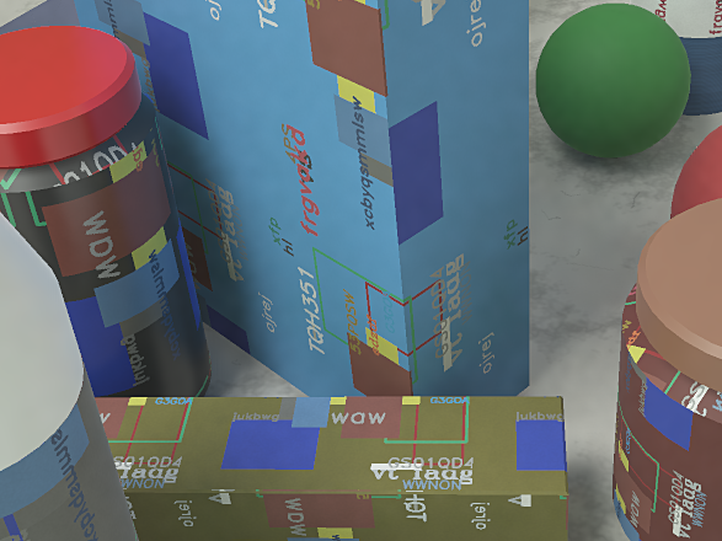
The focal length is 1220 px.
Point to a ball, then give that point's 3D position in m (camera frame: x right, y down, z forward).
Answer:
[613, 80], at (0.104, -0.078, 0.500)

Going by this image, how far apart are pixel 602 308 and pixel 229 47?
18.5cm

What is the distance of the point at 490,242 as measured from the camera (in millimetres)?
379

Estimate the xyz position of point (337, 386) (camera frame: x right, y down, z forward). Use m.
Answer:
(-0.008, 0.040, 0.419)

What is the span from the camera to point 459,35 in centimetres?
32.8

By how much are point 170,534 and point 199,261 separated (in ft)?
0.383

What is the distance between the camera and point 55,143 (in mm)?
349

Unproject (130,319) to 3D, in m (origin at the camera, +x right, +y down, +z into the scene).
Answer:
(-0.074, 0.016, 0.391)

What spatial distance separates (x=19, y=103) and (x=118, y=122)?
29 mm

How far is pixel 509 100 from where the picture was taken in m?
0.356

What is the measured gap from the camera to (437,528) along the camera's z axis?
359mm

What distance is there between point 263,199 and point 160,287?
4.4 centimetres

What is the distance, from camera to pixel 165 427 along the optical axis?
0.380 m

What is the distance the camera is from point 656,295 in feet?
1.051

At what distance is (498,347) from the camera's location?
408 millimetres

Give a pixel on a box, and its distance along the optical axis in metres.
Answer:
(345,483), 0.355 metres
